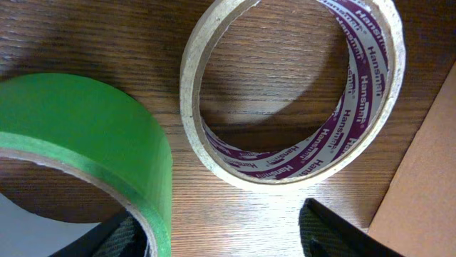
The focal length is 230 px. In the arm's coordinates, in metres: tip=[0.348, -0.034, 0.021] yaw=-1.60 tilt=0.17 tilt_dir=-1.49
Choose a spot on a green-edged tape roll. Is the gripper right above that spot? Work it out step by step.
Green-edged tape roll: pixel (78, 128)
Where the gripper would land: (216, 166)
Offset right in the picture ~ -0.042 m
Offset up in the picture ~ 0.044 m
Picture right, in the arm's axes = (cos(yaw), sin(yaw)) = (cos(-1.60), sin(-1.60)) = (-0.029, -1.000)
Picture up, in the arm's axes = (-sin(yaw), cos(yaw)) = (1.000, -0.029)
Move = offset right * picture right + offset up * picture up = -0.042 * (-0.029, -1.000) + 0.044 * (1.000, -0.029) = (0.045, 0.041) m
New position = tip + move = (0.348, -0.034) + (0.045, 0.041) = (0.393, 0.007) m
Distance to move = sqrt(0.045**2 + 0.041**2) = 0.061 m
Lined up (within 0.02 m)? 0.061 >= 0.02, so no
